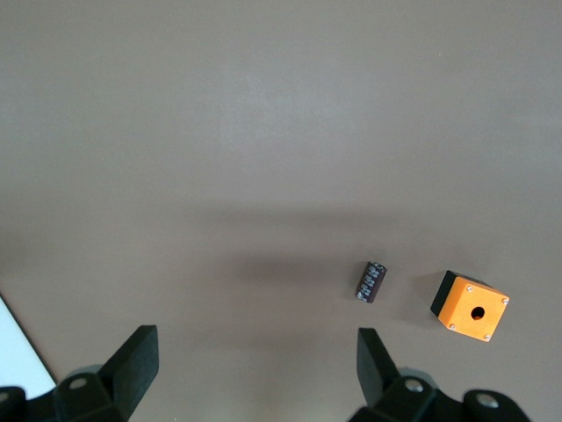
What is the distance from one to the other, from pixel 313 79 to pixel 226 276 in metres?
0.342

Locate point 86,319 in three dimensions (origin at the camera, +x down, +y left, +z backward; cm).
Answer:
(18.5, 34.0, -58.3)

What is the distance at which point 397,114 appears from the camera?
522 millimetres

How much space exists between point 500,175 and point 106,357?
2.402 feet

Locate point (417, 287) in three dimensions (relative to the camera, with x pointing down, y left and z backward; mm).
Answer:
(125, -225, -568)

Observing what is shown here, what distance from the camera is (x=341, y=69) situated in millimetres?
512

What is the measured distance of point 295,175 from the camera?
0.539m

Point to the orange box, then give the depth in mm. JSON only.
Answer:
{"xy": [472, 308], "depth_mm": 511}

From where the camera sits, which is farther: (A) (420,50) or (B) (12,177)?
(B) (12,177)

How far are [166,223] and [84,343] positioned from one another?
266 mm

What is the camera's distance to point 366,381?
0.422 ft

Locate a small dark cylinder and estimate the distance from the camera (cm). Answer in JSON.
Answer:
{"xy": [371, 281], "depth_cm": 53.9}

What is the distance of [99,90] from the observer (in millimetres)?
519

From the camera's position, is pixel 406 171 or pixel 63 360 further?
pixel 63 360

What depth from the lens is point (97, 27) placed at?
504mm

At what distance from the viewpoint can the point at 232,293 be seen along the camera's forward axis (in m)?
0.573

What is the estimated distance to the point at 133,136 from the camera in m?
0.531

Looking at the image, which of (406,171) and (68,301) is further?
(68,301)

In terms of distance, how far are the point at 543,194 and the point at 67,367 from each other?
0.861m
